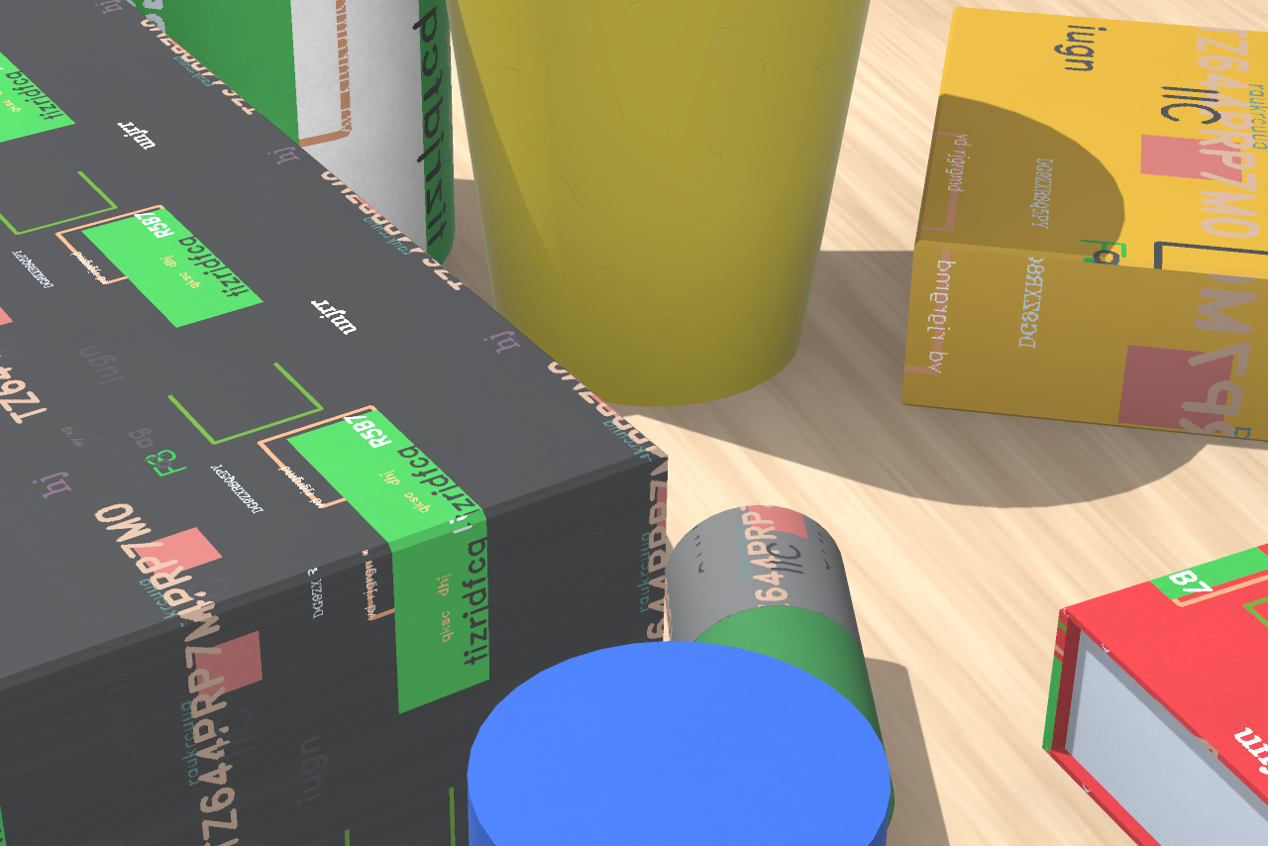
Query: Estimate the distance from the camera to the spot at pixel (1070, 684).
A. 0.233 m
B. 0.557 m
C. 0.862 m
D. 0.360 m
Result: D
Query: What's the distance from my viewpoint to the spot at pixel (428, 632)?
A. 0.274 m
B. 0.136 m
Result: A
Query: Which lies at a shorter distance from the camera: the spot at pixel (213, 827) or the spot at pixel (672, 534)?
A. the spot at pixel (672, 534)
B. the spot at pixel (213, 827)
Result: B
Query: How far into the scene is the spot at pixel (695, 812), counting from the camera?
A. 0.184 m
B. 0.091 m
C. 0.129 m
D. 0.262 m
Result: A
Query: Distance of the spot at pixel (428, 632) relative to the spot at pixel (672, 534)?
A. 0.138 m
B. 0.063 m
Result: A
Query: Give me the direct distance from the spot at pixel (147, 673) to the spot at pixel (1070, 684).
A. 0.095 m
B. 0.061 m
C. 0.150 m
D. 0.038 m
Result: C
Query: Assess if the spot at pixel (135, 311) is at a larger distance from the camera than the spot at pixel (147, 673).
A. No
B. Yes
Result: B
